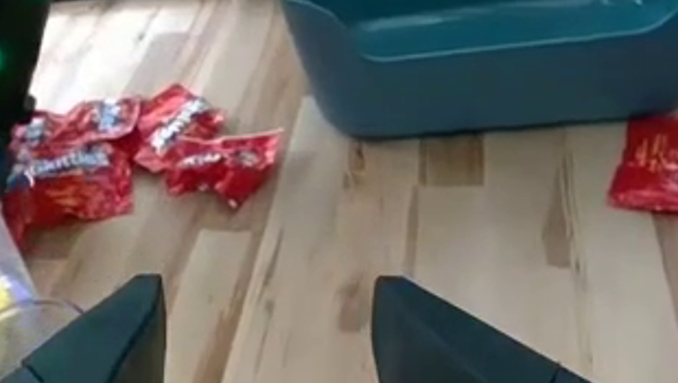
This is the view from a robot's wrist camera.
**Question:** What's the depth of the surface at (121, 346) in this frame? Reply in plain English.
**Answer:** Looks like 75 millimetres.

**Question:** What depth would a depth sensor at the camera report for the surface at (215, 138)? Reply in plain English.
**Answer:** The camera is 536 millimetres from the surface at (215, 138).

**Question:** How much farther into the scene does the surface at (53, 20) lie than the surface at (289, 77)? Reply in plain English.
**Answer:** About 145 millimetres further away.

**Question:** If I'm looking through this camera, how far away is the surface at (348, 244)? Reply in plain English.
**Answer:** Somewhere near 440 millimetres.

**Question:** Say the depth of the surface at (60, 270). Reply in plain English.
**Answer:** Estimated at 450 millimetres.

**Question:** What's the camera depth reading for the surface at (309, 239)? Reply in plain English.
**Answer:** 446 millimetres, roughly.

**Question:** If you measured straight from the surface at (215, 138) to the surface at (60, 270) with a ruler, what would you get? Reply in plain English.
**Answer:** It's about 156 millimetres.

